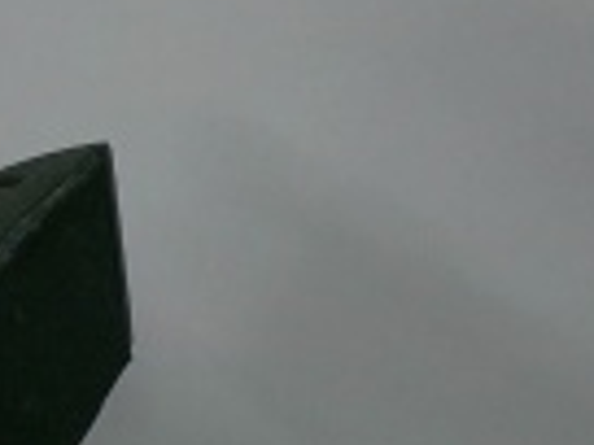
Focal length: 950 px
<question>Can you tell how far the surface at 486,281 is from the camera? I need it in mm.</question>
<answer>Its depth is about 150 millimeters.</answer>
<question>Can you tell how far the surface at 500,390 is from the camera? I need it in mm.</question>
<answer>Its depth is about 144 millimeters.</answer>
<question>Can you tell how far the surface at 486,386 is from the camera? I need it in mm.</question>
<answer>Its depth is about 145 millimeters.</answer>
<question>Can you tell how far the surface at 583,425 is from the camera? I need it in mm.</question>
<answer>Its depth is about 142 millimeters.</answer>
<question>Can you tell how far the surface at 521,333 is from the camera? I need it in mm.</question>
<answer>Its depth is about 147 millimeters.</answer>
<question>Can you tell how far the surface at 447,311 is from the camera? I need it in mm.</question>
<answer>Its depth is about 150 millimeters.</answer>
